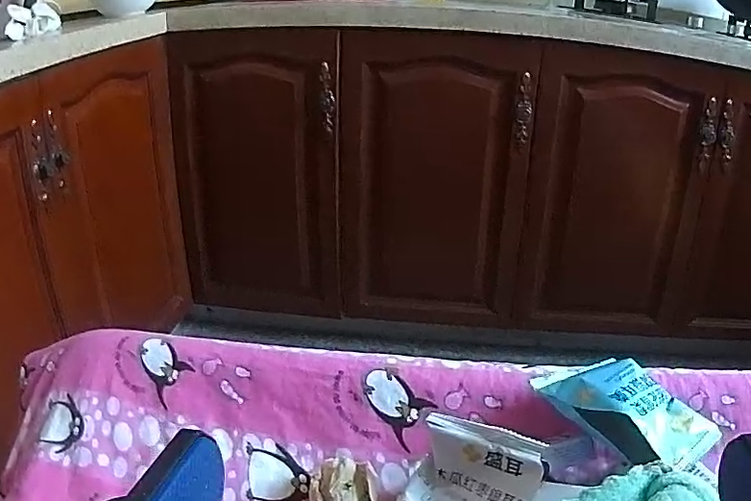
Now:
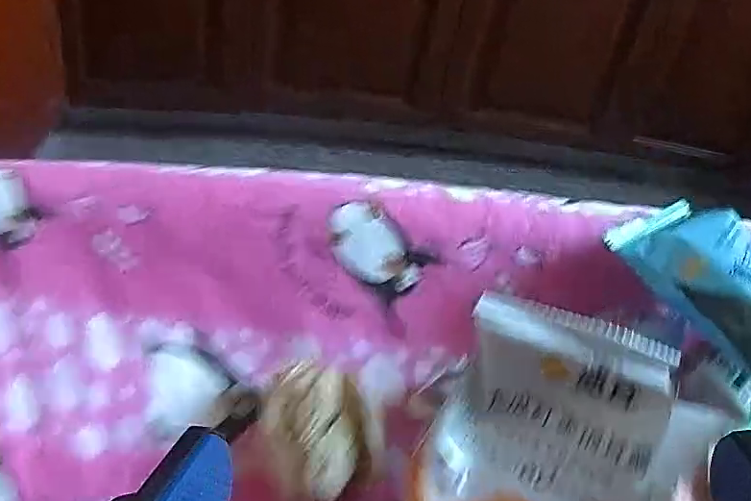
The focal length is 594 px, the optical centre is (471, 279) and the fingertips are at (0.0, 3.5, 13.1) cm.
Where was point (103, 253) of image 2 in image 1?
[222, 393]
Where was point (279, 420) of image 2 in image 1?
[317, 488]
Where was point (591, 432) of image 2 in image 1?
[494, 492]
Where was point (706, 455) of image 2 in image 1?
out of view
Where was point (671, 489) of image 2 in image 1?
out of view
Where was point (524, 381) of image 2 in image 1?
[457, 463]
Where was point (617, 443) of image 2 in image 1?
[508, 498]
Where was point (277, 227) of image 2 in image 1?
[332, 383]
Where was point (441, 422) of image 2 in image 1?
[409, 488]
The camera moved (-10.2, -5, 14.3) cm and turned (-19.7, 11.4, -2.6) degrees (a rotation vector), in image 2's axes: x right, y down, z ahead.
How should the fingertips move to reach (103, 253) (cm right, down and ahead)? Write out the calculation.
Match in image 1: (222, 393)
Lens distortion: too large to triangulate
Estimated depth ≈ 23.7 cm
Right of the camera ≈ -17.1 cm
Down from the camera ≈ -1.2 cm
Offset = (right, down, depth) - fingertips = (-17.1, -1.2, 23.7) - (0.0, 3.5, 13.1) = (-17.1, -4.7, 10.6) cm
Would closing now pinch that exact spot? no
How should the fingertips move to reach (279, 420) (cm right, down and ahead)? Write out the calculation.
Match in image 1: (317, 488)
Lens distortion: too large to triangulate
Estimated depth ≈ 21.0 cm
Right of the camera ≈ -7.2 cm
Down from the camera ≈ 5.3 cm
Offset = (right, down, depth) - fingertips = (-7.2, 5.3, 21.0) - (0.0, 3.5, 13.1) = (-7.2, 1.8, 7.9) cm
Would closing now pinch that exact spot? no
